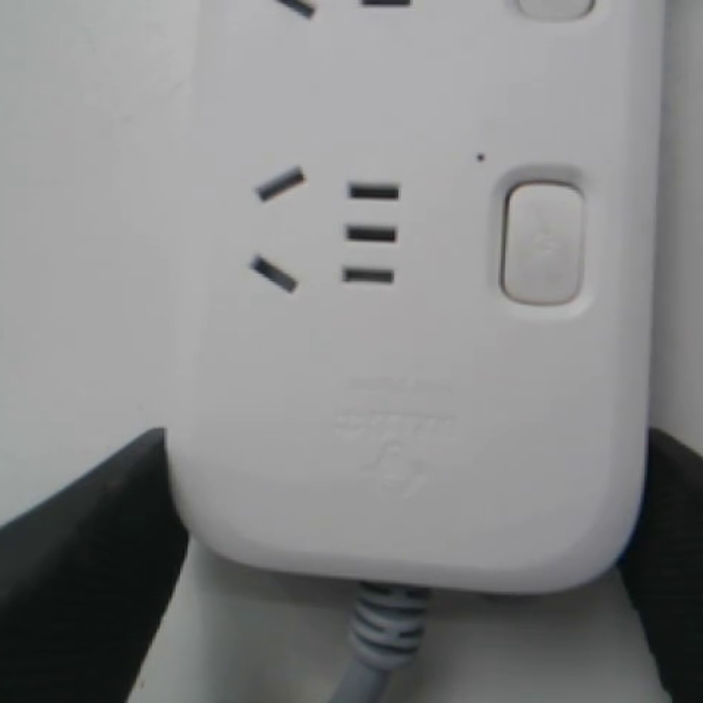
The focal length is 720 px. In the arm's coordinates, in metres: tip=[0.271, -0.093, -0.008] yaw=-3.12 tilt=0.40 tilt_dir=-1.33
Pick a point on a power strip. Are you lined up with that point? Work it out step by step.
Power strip: pixel (418, 368)
Going straight down, the gripper lands at: (410, 511)
Error right in the picture: about 0.003 m
Error up in the picture: about 0.024 m
Picture right, in the arm's axes = (cos(yaw), sin(yaw)) = (cos(-3.12), sin(-3.12)) = (-1.000, -0.022)
Picture up, in the arm's axes = (-sin(yaw), cos(yaw)) = (0.022, -1.000)
Move = error right * picture right + error up * picture up = 0.003 * (-1.000, -0.022) + 0.024 * (0.022, -1.000) = (-0.002, -0.024) m
Goal = tip + move = (0.271, -0.093) + (-0.002, -0.024) = (0.269, -0.117) m
Length of the move = sqrt((-0.002)^2 + (-0.024)^2) = 0.024 m
Lined up (within 0.02 m)? 0.024 >= 0.02, so no
